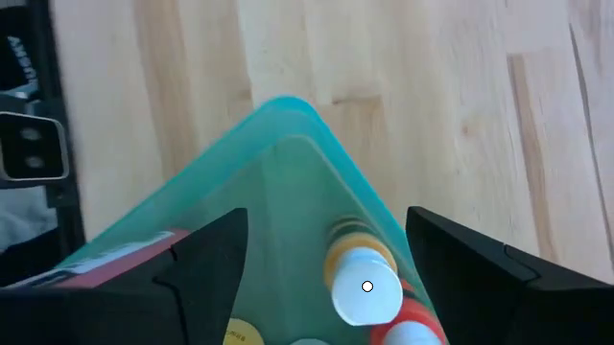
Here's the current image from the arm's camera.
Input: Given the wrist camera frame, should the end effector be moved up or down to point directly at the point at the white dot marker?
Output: Down
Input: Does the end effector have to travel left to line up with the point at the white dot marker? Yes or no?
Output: No
